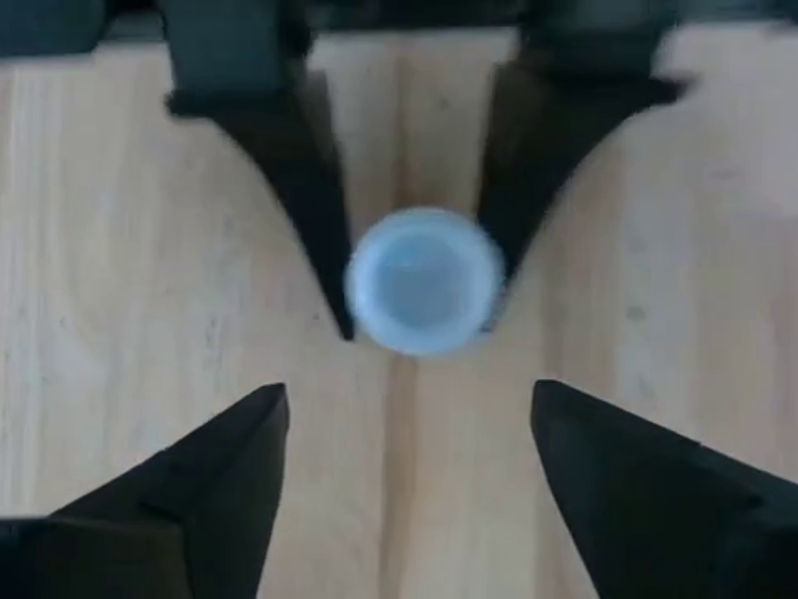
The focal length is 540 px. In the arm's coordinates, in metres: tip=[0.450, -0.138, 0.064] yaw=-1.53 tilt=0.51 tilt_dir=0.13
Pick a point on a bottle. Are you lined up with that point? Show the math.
Bottle: at (426, 278)
Going straight down, the gripper lands at: (404, 396)
Offset right in the image ≈ 0.004 m
Offset up in the image ≈ 0.026 m
Image right, in the arm's axes = (cos(yaw), sin(yaw)) = (cos(-1.53), sin(-1.53)) = (0.041, -0.999)
Image up, in the arm's axes = (-sin(yaw), cos(yaw)) = (0.999, 0.041)
Move = offset right × image right + offset up × image up = 0.004 × (0.041, -0.999) + 0.026 × (0.999, 0.041) = (0.026, -0.003) m
Goal = tip + move = (0.450, -0.138) + (0.026, -0.003) = (0.476, -0.141) m
Distance to move = √(0.026² + (-0.003)²) = 0.026 m
Lined up (within 0.02 m)? 0.026 ≥ 0.02, so no
